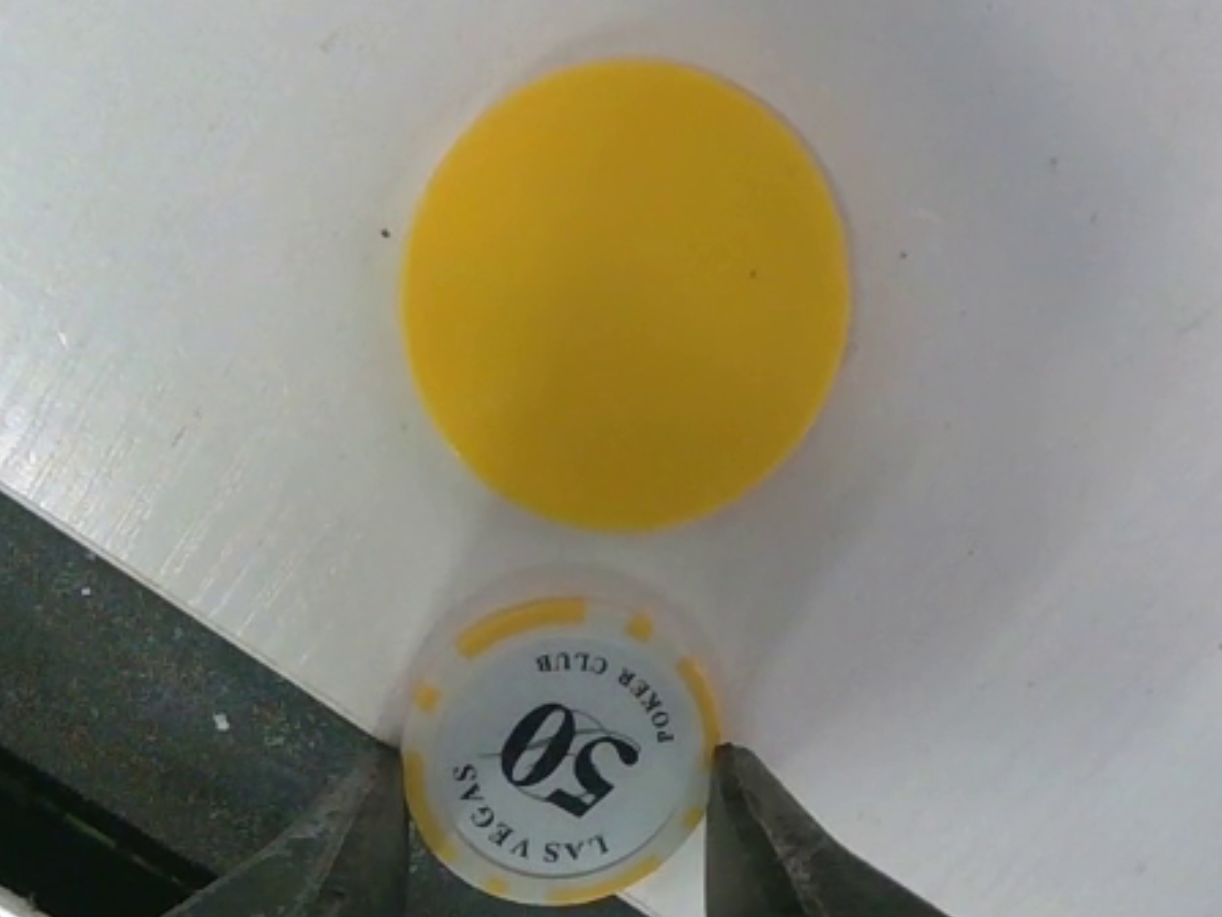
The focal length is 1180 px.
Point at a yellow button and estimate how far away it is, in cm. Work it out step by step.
Position in the image: (626, 252)
Endpoints: (626, 61), (626, 528)
Span in the image = 528 − 61 = 467 px
True span ≈ 4.9 cm
Distance from the camera = focal length × true span / span in the image = 1180 × 4.9 / 467 = 12.4 cm
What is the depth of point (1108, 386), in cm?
14.5
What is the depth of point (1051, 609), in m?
0.152
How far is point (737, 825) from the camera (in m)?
0.118
